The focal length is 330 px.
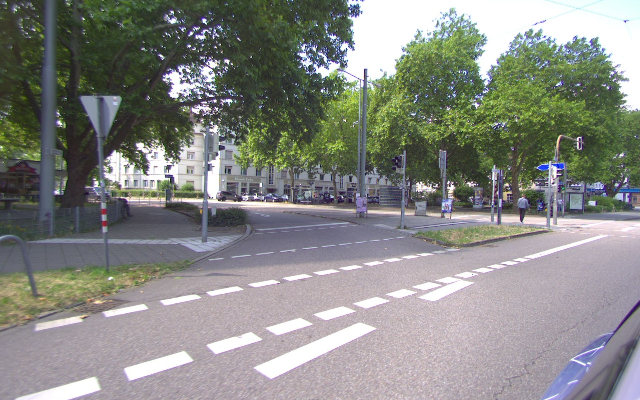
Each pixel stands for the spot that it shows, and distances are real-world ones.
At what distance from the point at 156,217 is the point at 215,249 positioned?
1305 centimetres

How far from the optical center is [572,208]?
38.5 m

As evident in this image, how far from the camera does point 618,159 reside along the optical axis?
58.6 meters

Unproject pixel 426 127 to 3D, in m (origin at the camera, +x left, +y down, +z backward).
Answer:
(-12.01, -7.16, -36.02)

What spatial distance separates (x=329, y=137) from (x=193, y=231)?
36.7 meters

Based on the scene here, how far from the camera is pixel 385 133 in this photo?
3785 centimetres

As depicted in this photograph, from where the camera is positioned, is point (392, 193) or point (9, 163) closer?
point (9, 163)

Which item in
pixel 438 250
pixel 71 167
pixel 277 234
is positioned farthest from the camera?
pixel 71 167

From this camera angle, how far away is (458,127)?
1334 inches

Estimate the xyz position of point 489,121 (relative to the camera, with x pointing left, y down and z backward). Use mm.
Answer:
(-17387, -7199, -33161)

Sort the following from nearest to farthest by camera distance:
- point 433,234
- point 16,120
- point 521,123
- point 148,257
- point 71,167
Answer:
1. point 148,257
2. point 433,234
3. point 71,167
4. point 16,120
5. point 521,123

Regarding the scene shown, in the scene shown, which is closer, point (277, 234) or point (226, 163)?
point (277, 234)

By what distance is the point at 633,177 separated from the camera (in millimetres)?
57180

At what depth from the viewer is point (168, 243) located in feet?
31.1

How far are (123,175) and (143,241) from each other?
80.3m

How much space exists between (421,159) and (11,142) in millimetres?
47837

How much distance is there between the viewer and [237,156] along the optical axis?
5769cm

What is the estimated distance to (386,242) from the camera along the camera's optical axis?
1079 centimetres

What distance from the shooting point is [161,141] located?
79.4 ft

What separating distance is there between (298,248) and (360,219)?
1017cm

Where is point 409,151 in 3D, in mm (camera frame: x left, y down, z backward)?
(-12644, -5849, -44726)

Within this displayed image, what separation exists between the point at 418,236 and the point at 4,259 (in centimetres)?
1145

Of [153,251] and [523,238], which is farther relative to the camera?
[523,238]
